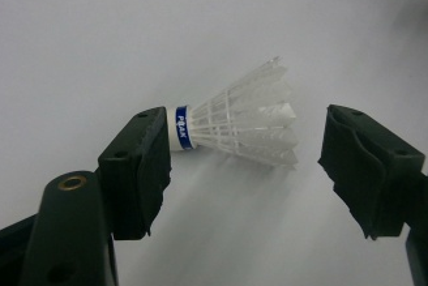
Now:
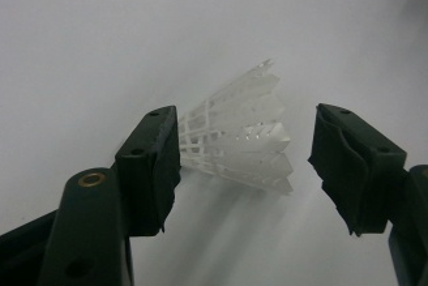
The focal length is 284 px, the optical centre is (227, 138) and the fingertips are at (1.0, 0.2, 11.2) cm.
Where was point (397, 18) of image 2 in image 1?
[389, 29]
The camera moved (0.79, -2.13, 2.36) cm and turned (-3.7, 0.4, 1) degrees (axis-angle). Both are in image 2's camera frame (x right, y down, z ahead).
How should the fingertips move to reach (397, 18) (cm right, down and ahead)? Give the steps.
In image 1: (389, 29)
Lens distortion: small
Corrected for the turn = (389, 29) rotated by (3.7, -0.4, -1) degrees = (389, 5)
Shift in y = 5 - 18 = -13 px
Pixels from centre = 5 - 138 = -133 px
Depth = (focal length * move down - pixels from centre * move ahead) / shift = (284 * (-2.13) - (-133) * 2.36) / (-13) = (-604.92 - (-313.88)) / (-13) = -291.04 / (-13) = 22.4 cm
Right of the camera ~ 13.6 cm
Down from the camera ~ -9.6 cm
From the fingertips = (right, down, depth) - fingertips = (13.6, -9.6, 22.4) - (1.0, 0.2, 11.2) = (12.6, -9.8, 11.2) cm
Between the fingers? no
